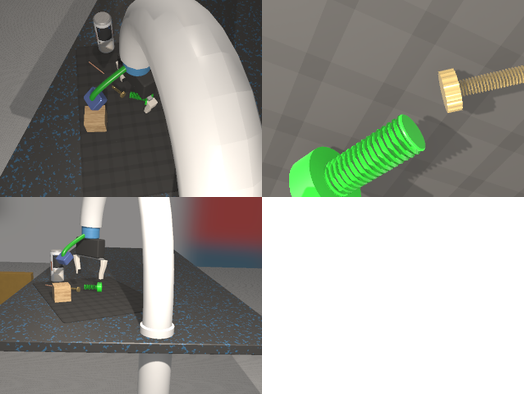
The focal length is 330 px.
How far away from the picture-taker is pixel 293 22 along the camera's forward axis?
13.8 centimetres

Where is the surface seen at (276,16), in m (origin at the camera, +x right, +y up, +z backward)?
(-0.048, 0.034, -0.136)

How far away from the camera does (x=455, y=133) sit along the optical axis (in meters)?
0.18

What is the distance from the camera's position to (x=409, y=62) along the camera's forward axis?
0.15 meters

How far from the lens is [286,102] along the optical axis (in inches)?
6.35

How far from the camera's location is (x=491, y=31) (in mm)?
149

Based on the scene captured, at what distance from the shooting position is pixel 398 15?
0.461 ft

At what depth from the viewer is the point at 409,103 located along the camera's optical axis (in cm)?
16.8

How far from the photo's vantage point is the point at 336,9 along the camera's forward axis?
13.7 centimetres

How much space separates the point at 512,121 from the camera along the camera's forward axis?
0.18m
